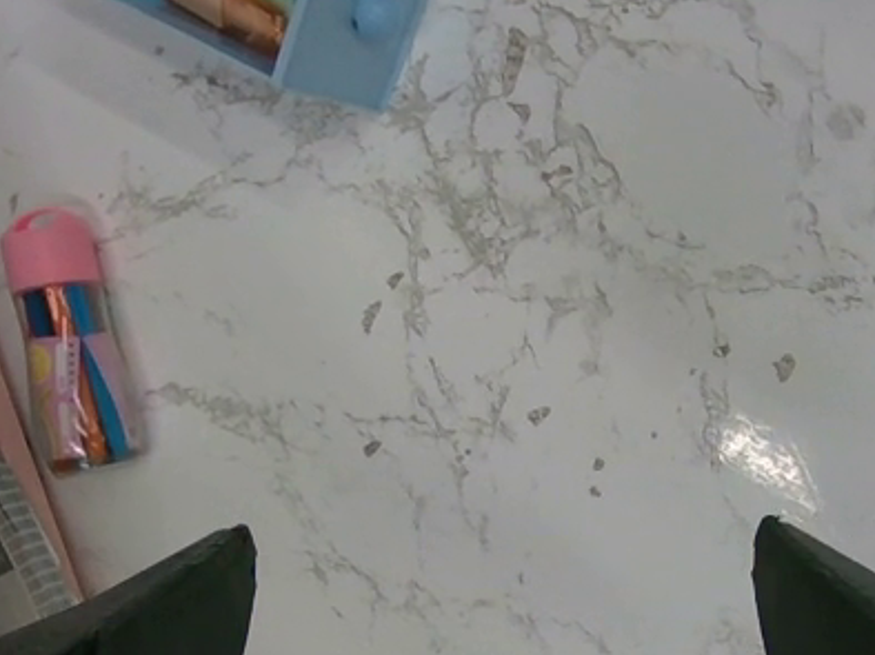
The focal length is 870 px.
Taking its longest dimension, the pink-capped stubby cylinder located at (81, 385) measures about 0.130 m.
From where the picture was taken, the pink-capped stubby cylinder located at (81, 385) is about 0.425 m away.
